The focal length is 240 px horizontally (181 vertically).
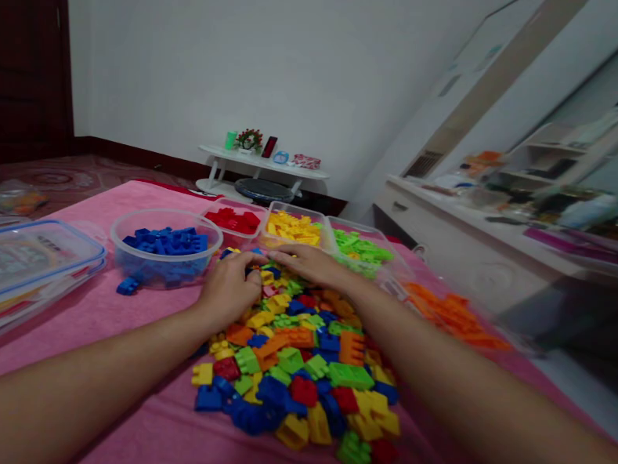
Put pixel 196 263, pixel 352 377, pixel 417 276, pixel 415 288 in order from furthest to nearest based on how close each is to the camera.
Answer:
1. pixel 417 276
2. pixel 415 288
3. pixel 196 263
4. pixel 352 377

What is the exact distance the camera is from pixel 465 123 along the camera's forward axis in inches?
53.73

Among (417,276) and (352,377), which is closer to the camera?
(352,377)

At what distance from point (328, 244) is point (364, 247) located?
0.356 ft

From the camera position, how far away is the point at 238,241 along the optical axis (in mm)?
426

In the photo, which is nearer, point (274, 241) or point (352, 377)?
point (352, 377)

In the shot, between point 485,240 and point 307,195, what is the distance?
138.0 centimetres

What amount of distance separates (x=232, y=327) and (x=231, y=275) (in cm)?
7.8

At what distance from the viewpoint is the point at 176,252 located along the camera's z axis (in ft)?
1.079

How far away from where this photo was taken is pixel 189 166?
1.983 metres

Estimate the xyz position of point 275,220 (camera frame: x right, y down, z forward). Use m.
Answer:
(-0.081, -0.038, 0.600)

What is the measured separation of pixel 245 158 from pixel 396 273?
1630 mm

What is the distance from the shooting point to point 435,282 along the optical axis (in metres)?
0.648

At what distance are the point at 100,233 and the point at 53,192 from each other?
180.0 cm

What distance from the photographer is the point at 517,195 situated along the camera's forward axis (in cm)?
131.2

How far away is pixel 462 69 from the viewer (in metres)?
1.370

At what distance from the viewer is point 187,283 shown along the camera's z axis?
31.6 centimetres

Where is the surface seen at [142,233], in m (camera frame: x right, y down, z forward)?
(-0.259, 0.008, 0.329)

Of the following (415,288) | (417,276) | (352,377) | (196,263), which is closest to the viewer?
(352,377)

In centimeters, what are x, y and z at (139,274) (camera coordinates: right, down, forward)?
(-22.0, 7.9, 27.8)

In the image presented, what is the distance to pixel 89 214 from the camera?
35.1 cm

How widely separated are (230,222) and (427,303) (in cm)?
35.0

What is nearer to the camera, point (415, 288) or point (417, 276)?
point (415, 288)
